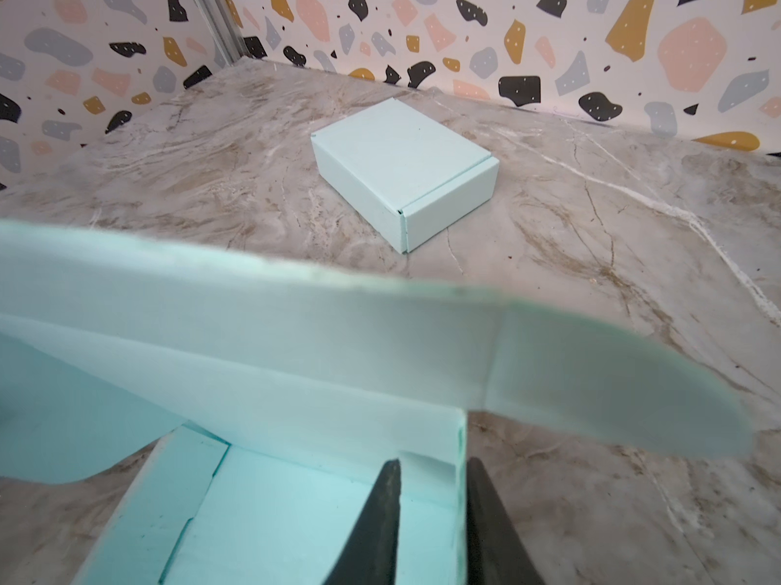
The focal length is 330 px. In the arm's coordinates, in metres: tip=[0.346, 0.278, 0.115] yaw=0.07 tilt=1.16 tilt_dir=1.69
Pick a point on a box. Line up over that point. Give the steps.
Box: at (412, 175)
Going straight down, the gripper lands at: (448, 521)
Gap right in the picture ~ -0.019 m
Gap up in the picture ~ 0.219 m
Picture right, in the arm's axes = (cos(yaw), sin(yaw)) = (cos(0.07), sin(0.07)) = (0.998, 0.070)
Picture up, in the arm's axes = (-sin(yaw), cos(yaw)) = (-0.070, 0.998)
Move = gap right * picture right + gap up * picture up = -0.019 * (0.998, 0.070) + 0.219 * (-0.070, 0.998) = (-0.034, 0.217) m
New position = tip + move = (0.346, 0.278) + (-0.034, 0.217) = (0.312, 0.495) m
Length of the move = sqrt((-0.034)**2 + 0.217**2) = 0.220 m
Already lined up (within 0.02 m)? 0.220 >= 0.02, so no
